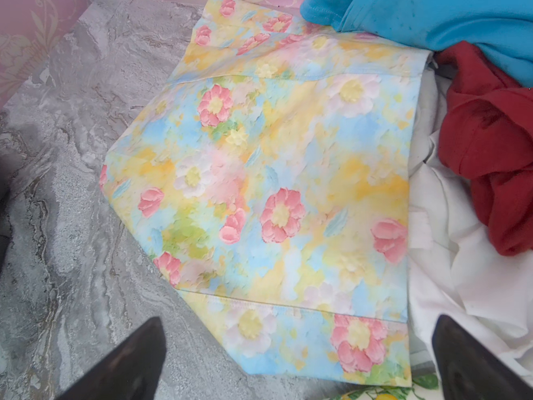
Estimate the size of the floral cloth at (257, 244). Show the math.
Actual span ~ 43.2 cm
Opposite edges: (249, 372), (272, 10)
Apparent span = sqrt((272 - 249)**2 + (372 - 10)**2) = 363 px
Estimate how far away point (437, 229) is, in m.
0.239
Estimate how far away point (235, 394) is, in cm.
24.0
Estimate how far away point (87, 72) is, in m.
0.467
